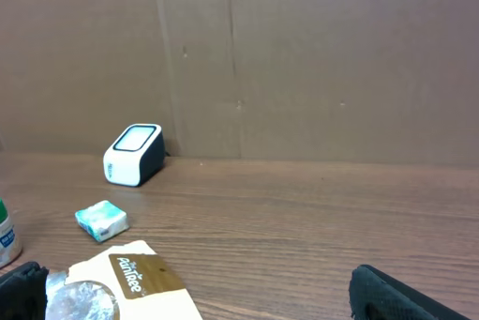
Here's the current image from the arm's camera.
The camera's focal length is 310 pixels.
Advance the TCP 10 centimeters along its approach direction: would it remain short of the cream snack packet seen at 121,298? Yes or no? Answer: yes
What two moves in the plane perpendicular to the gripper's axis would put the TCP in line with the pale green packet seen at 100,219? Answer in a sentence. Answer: You'd move 15 centimeters left and 18 centimeters down.
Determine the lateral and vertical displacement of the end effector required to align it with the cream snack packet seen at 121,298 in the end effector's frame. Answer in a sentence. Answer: Correction is 8 centimeters left and 16 centimeters down.
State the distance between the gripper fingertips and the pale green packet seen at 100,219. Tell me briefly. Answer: Something like 38 centimeters.
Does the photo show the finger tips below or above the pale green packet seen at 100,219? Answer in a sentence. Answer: In the photo, the finger tips are below the pale green packet seen at 100,219.
